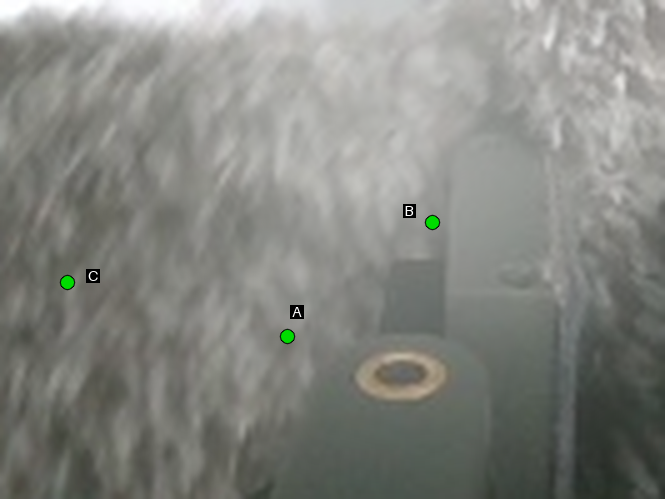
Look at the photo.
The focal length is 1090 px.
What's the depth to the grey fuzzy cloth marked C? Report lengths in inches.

4.3

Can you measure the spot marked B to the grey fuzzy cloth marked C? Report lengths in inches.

1.4

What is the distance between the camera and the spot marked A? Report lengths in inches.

4.0

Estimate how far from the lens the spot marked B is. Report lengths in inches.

3.8

